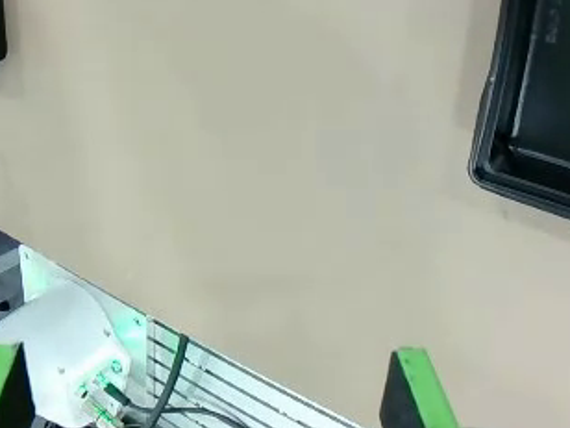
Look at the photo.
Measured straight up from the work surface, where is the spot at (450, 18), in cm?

0.0 centimeters

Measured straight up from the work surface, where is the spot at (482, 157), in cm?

3.3 centimeters

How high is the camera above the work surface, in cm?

32.1 centimeters

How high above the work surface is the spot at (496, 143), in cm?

2.5 centimeters

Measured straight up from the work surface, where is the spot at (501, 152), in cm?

1.9 centimeters

